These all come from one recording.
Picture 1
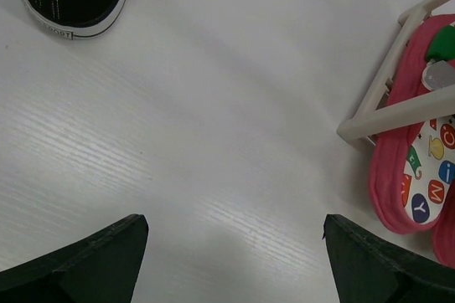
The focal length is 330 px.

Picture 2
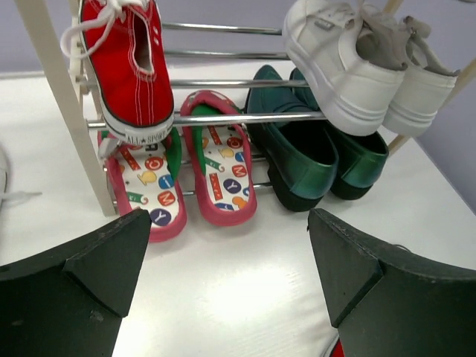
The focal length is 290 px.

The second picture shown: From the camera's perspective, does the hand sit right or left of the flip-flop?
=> right
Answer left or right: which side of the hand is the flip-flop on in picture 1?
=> right
